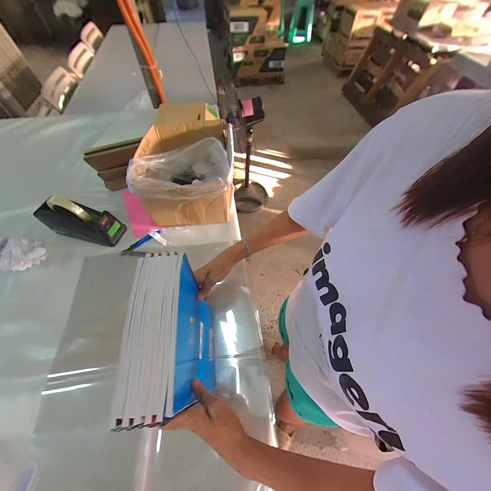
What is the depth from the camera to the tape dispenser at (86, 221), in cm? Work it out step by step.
Edge pixels: (37, 208), (124, 234)
Actual size across the line of sight ≈ 25.5 cm
Size in pixels = √((124 − 37)² + (234 − 208)²) = 91 px
Focal length ≈ 210 px
Distance from the camera = focal length × actual size / size in pixels = 210 × 25.5 / 91 = 58.8 cm
